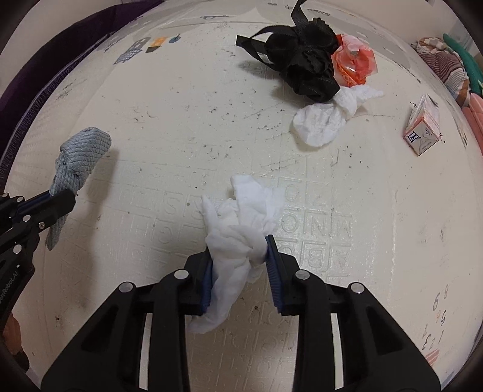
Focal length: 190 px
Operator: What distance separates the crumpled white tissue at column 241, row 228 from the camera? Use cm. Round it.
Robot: 10 centimetres
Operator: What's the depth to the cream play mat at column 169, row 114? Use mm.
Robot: 178 millimetres
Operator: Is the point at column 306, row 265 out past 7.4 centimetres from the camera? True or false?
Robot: true
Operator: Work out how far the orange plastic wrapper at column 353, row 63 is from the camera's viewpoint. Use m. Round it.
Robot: 0.16 metres
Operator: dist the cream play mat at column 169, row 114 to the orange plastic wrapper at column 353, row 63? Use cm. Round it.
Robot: 24 centimetres
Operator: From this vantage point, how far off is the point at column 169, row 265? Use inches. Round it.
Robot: 5 inches
